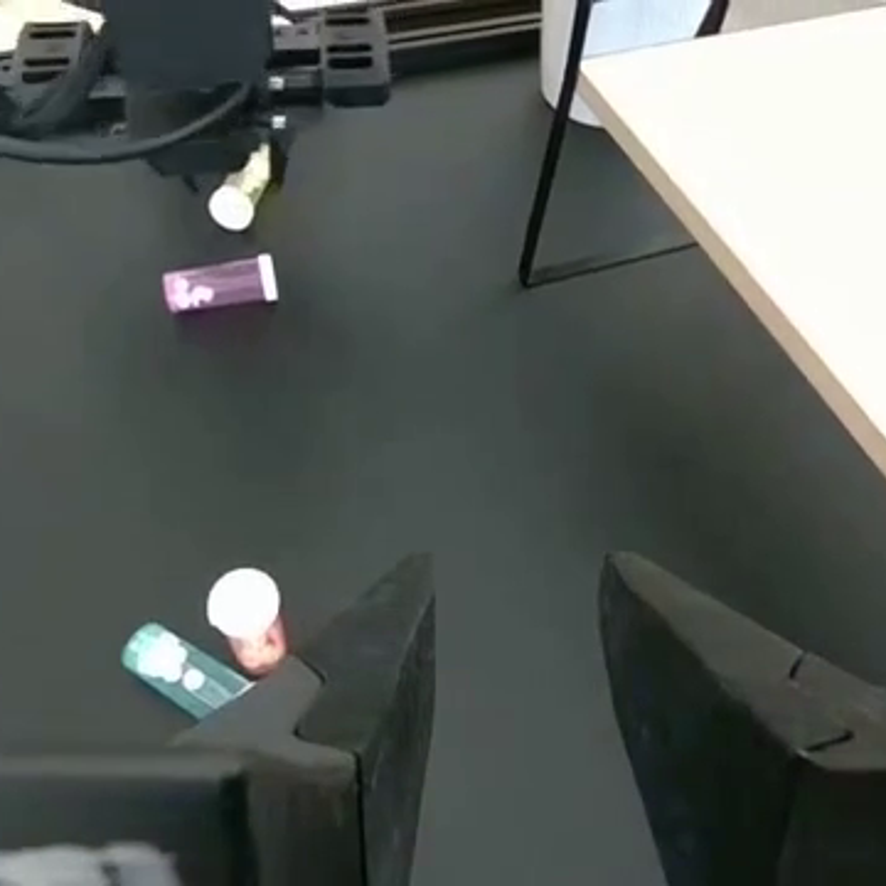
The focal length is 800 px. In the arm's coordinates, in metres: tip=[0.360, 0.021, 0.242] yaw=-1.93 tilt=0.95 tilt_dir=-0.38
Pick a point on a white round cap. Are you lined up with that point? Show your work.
White round cap: pixel (247, 599)
Where the gripper would land, going straight down: (447, 847)
Gap right in the image ~ -0.081 m
Gap up in the image ~ 0.079 m
Image right, in the arm's axes = (cos(yaw), sin(yaw)) = (cos(-1.93), sin(-1.93)) = (-0.352, -0.936)
Image up, in the arm's axes = (-sin(yaw), cos(yaw)) = (0.936, -0.352)
Move = gap right * image right + gap up * image up = -0.081 * (-0.352, -0.936) + 0.079 * (0.936, -0.352) = (0.102, 0.048) m
New position = tip + move = (0.360, 0.021) + (0.102, 0.048) = (0.462, 0.069) m
Distance to move = sqrt(0.102**2 + 0.048**2) = 0.113 m
Lined up (within 0.02 m)? 0.113 >= 0.02, so no
